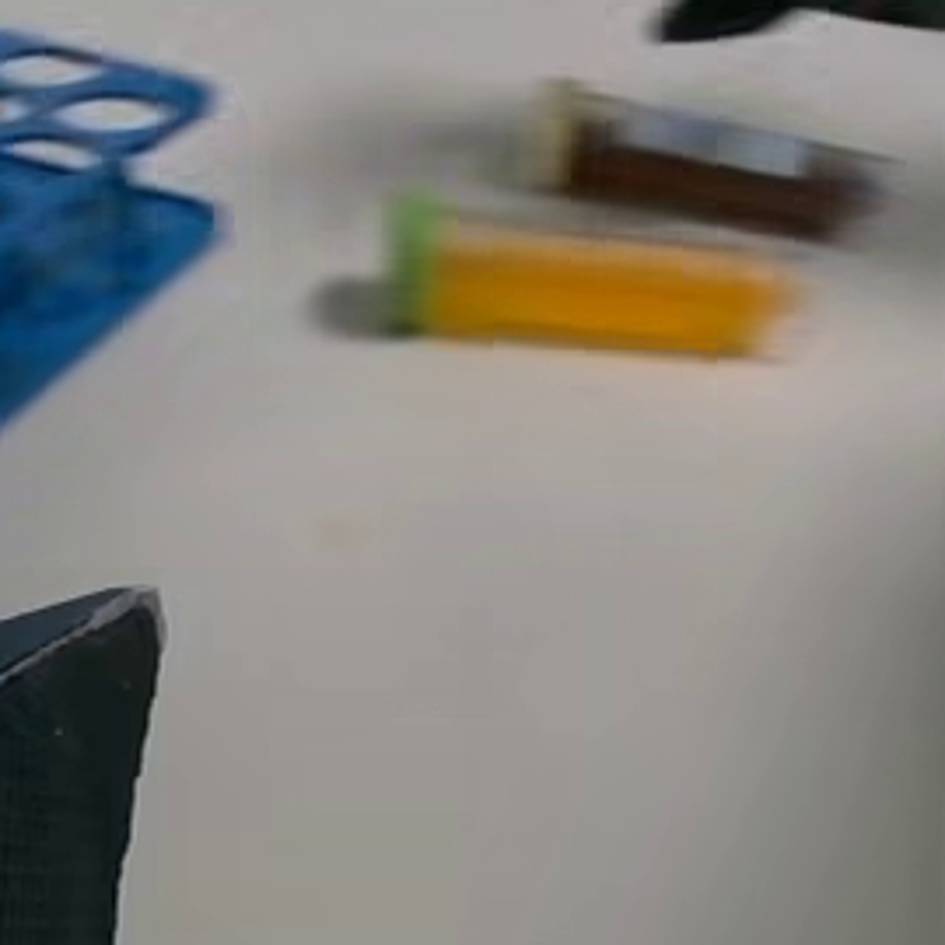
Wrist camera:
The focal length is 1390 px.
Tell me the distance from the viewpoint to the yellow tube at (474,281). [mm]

363 mm

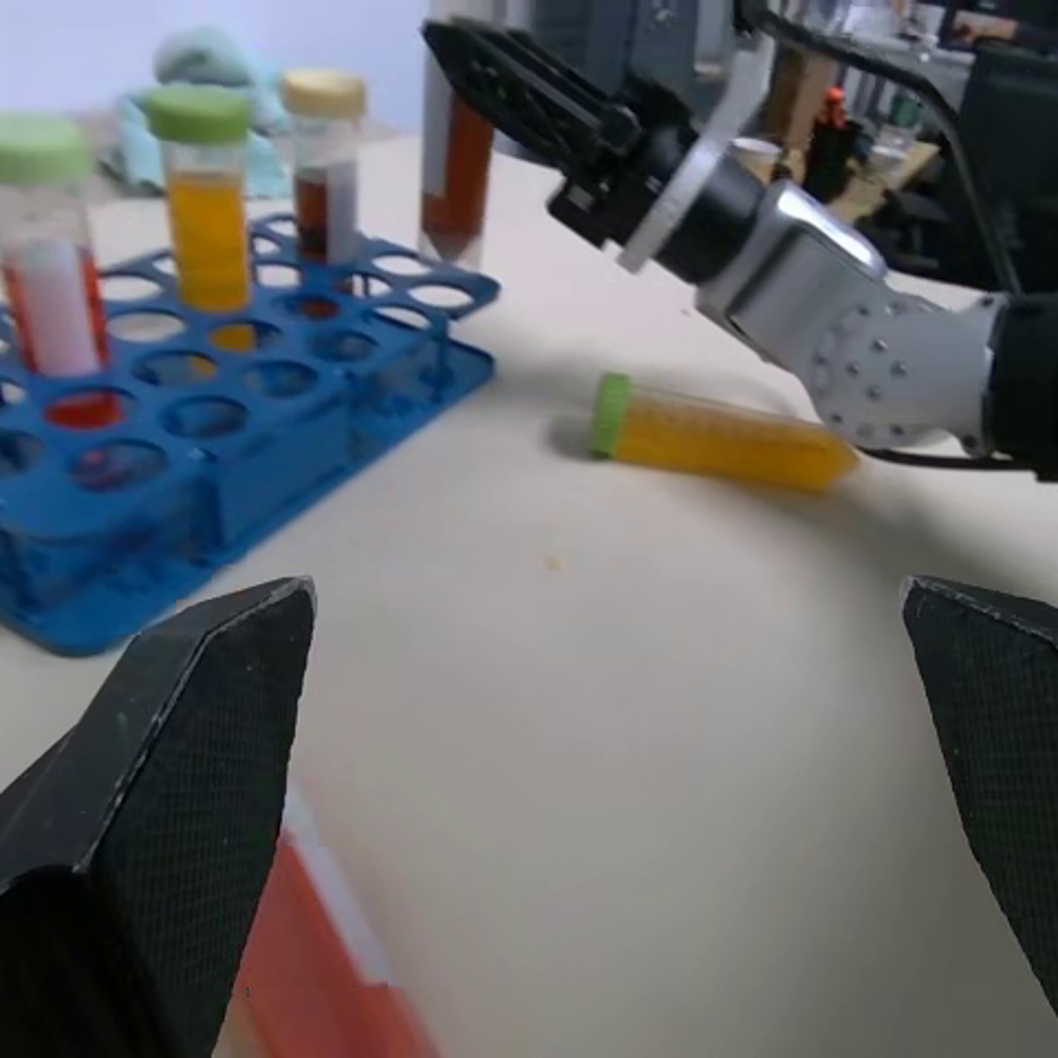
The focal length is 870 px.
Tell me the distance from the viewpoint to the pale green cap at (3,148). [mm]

240 mm

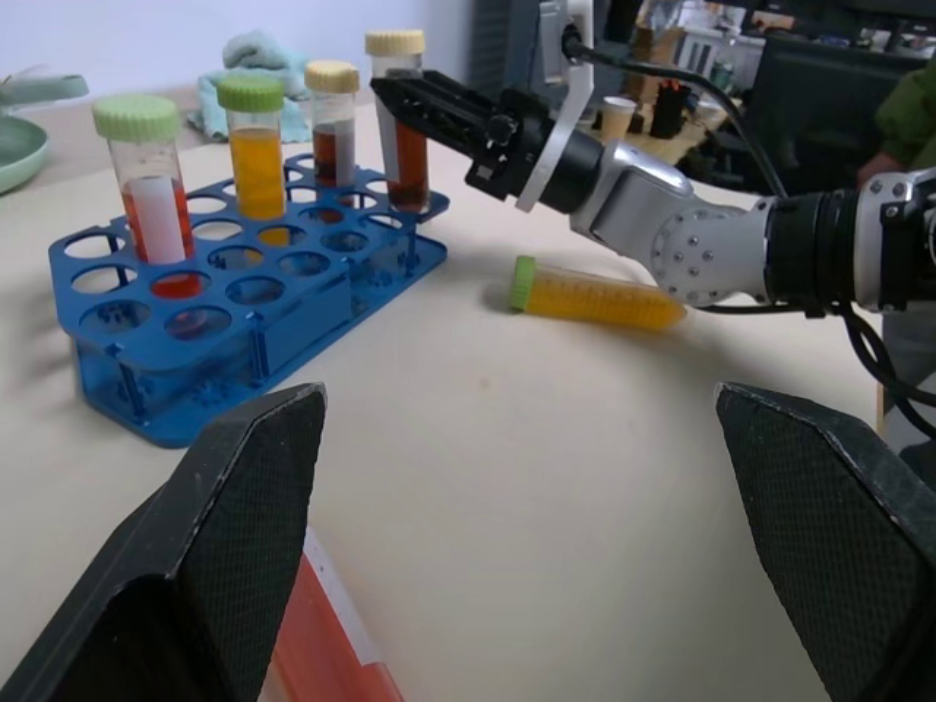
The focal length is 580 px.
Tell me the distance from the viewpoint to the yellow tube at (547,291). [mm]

365 mm

